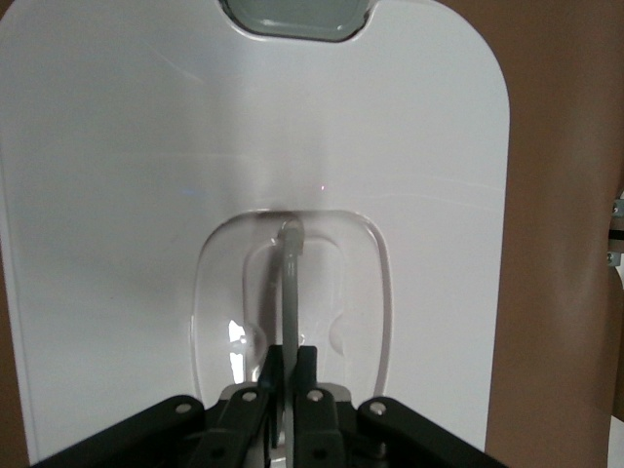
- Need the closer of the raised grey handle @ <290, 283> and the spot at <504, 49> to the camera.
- The raised grey handle @ <290, 283>
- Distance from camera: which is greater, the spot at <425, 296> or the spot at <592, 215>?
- The spot at <592, 215>
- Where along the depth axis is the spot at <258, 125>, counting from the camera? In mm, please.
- 175mm
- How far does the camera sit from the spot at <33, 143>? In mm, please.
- 150mm
